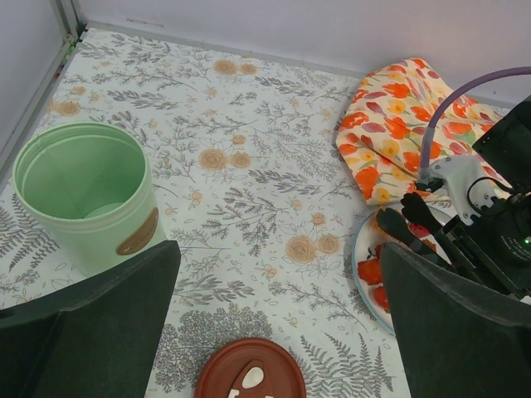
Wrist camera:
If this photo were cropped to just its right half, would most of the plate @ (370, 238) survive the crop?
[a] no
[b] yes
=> [b] yes
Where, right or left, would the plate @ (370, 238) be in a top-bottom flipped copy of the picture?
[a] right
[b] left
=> [a] right
